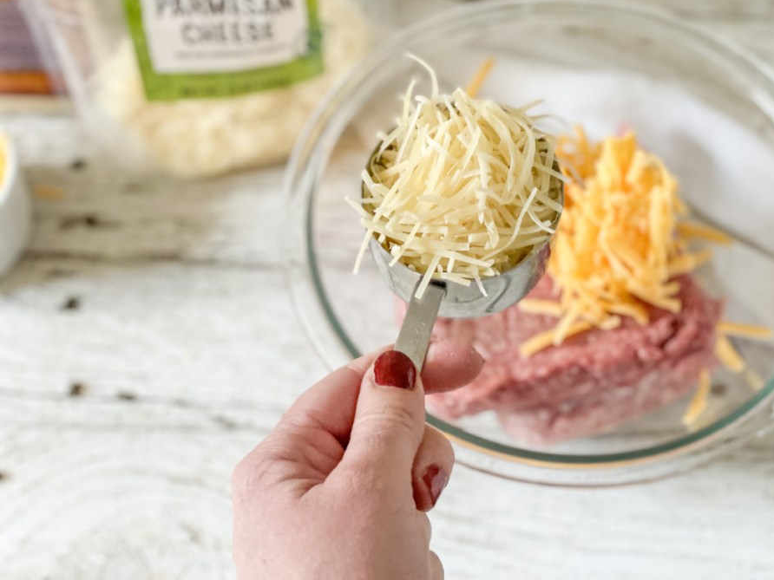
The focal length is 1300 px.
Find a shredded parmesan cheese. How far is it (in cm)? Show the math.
Position in the image: (459, 186)
Edges: (358, 256), (550, 144)
Apparent size = √((550 − 358)² + (256 − 144)²) = 222 px
True size ≈ 7.6 cm
Depth = focal length × true size / apparent size = 1300 × 7.6 / 222 = 44.5 cm
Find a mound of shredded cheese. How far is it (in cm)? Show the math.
Position in the image: (626, 253)
Edges: (572, 139), (700, 421)
Apparent size = √((700 − 572)² + (421 − 139)²) = 310 px
True size ≈ 12.6 cm
Depth = focal length × true size / apparent size = 1300 × 12.6 / 310 = 52.8 cm
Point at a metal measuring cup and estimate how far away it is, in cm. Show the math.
Position in the image: (454, 291)
Edges: (408, 306), (548, 250)
Apparent size = √((548 − 408)² + (306 − 250)²) = 151 px
True size ≈ 5.3 cm
Depth = focal length × true size / apparent size = 1300 × 5.3 / 151 = 45.6 cm
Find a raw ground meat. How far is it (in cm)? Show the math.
Position in the image: (580, 368)
Edges: (429, 398), (711, 348)
Apparent size = √((711 − 429)² + (398 − 348)²) = 286 px
True size ≈ 11.7 cm
Depth = focal length × true size / apparent size = 1300 × 11.7 / 286 = 53.2 cm
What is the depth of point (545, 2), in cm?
62.6
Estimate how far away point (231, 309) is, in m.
0.592
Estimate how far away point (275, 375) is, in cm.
57.4
